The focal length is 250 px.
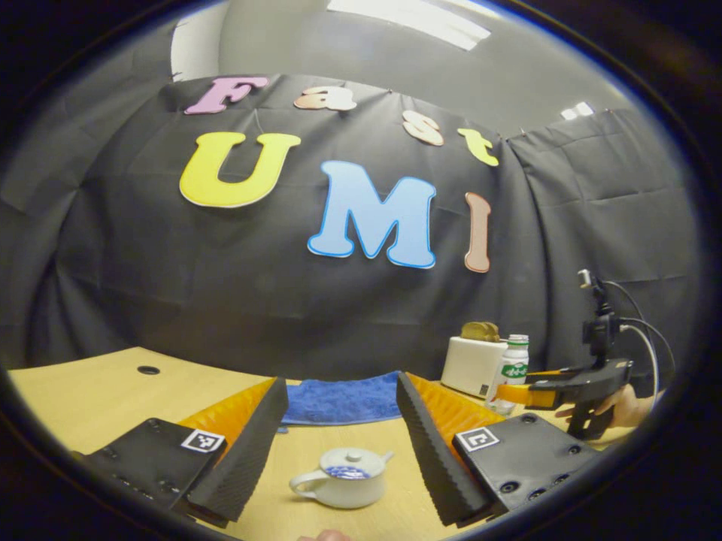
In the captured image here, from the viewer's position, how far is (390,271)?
64.4 cm

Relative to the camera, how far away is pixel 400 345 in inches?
24.98

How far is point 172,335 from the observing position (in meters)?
0.48

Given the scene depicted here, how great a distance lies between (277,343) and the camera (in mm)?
551

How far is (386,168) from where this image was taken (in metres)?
0.70

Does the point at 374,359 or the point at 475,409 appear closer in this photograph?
the point at 475,409

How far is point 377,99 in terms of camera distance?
77.7 centimetres

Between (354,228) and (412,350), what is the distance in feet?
1.35

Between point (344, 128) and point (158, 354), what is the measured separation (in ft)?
3.26

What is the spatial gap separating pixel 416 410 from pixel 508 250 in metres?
0.92

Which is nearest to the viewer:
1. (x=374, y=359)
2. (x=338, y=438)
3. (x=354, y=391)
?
(x=338, y=438)

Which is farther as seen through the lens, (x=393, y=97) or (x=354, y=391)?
(x=393, y=97)

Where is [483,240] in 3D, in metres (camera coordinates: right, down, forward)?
(0.432, -0.122, 0.776)

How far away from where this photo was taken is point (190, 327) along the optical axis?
489 millimetres

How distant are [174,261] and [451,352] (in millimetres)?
789

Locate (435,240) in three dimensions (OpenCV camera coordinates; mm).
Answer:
(223, -104, 704)

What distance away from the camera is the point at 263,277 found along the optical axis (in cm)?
55.1
